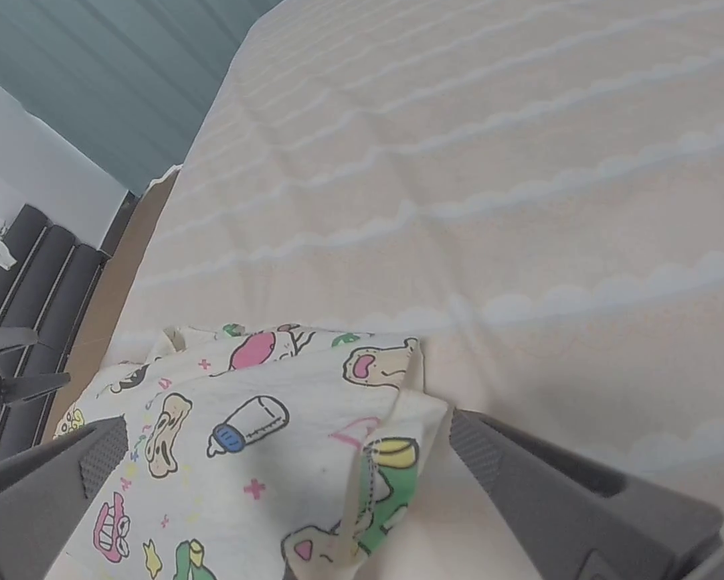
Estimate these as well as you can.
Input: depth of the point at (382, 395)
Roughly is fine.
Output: around 15 centimetres
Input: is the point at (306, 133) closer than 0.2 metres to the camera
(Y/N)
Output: N
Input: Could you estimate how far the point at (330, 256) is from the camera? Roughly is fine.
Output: around 26 centimetres
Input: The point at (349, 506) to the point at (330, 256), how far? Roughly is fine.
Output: around 18 centimetres
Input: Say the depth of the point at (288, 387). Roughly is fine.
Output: around 16 centimetres
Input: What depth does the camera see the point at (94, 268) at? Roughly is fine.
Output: around 149 centimetres
